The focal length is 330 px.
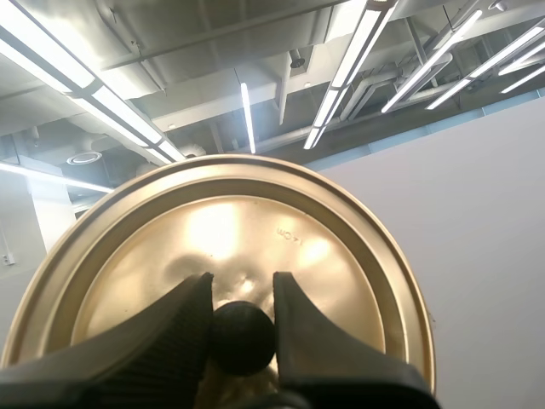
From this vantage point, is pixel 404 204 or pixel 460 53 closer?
pixel 404 204

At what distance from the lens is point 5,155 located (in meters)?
3.04

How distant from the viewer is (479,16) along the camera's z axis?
9.849 ft

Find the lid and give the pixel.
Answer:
(341, 255)

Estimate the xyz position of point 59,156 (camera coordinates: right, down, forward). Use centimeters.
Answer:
(-232.4, -50.0, 347.4)

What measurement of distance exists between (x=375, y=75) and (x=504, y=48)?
60.99 inches

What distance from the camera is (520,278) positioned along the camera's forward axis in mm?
531

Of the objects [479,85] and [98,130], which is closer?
[98,130]

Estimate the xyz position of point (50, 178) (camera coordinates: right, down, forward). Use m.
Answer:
(-2.386, -0.262, 3.433)

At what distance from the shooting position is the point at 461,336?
1.713ft

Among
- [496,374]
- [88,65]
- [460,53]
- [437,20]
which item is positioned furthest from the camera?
[460,53]

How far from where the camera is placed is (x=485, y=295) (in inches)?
20.77

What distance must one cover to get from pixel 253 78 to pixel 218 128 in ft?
4.07

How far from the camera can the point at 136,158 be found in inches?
178.31

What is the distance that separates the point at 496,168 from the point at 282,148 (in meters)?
4.96

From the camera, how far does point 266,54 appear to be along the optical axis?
2.57 meters

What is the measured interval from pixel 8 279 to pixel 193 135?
452.9cm

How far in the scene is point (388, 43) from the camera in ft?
13.56
